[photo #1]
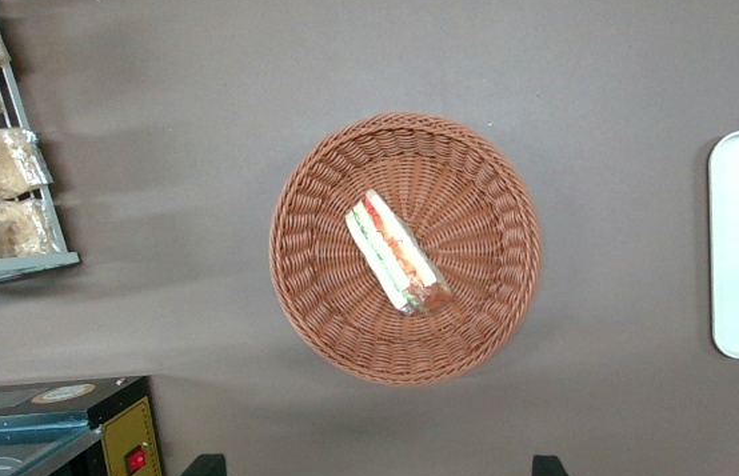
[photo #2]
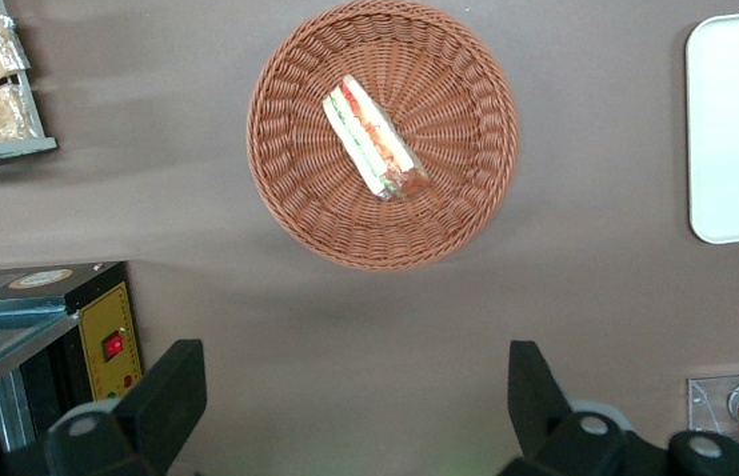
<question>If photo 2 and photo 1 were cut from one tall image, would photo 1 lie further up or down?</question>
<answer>up</answer>
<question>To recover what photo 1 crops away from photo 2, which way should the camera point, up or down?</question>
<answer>down</answer>
